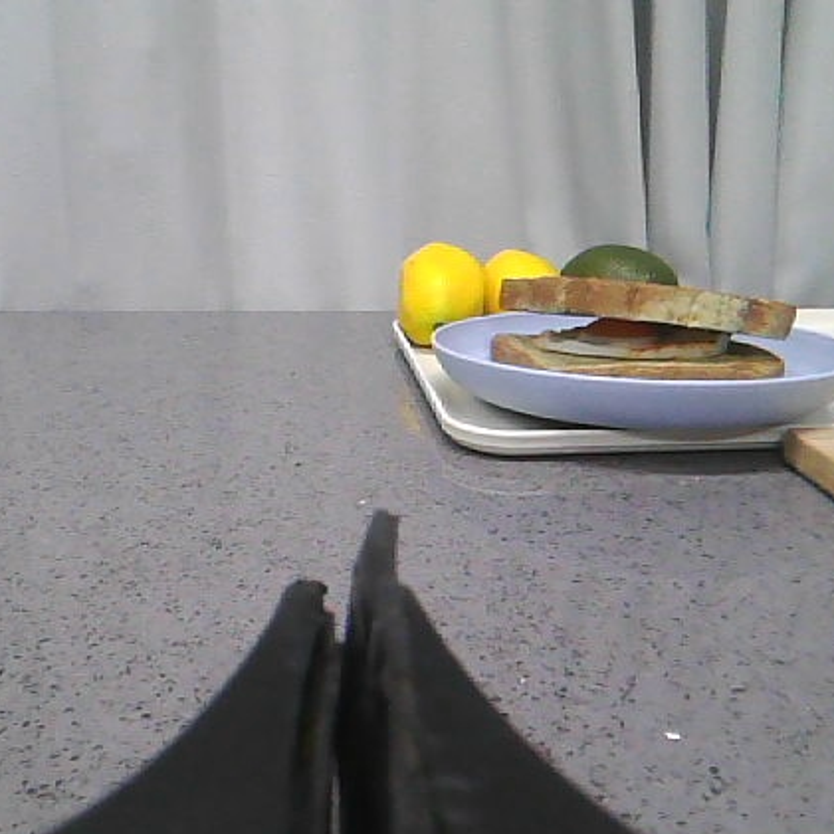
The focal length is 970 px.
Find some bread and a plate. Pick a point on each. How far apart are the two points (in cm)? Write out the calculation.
Bread: at (547, 296), depth ≈ 50.0 cm
Plate: at (575, 401), depth ≈ 44.9 cm
Gap in the image plane ≈ 5.6 cm
Depth gap = 50.0 - 44.9 = 5.1 cm
Total distance = sqrt(gap in the image plane^2 + depth gap^2) = sqrt(5.6^2 + 5.1^2) = 7.6 cm
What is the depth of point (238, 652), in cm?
30.7
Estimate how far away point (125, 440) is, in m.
0.495
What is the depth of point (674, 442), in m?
0.468
